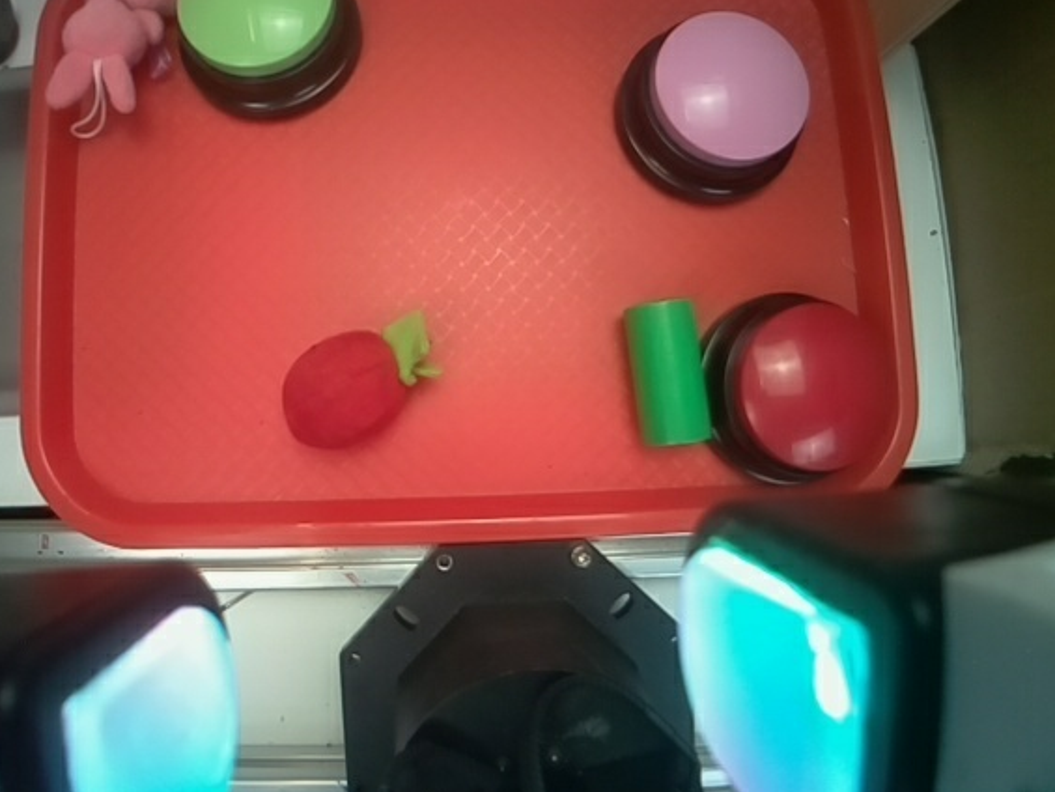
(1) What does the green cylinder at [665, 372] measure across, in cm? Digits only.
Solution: 2.9
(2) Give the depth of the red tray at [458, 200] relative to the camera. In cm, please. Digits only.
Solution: 29.4
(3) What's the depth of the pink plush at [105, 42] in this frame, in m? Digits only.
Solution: 0.263
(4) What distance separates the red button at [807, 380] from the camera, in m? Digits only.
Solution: 0.253
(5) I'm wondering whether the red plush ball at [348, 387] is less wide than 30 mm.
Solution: No.
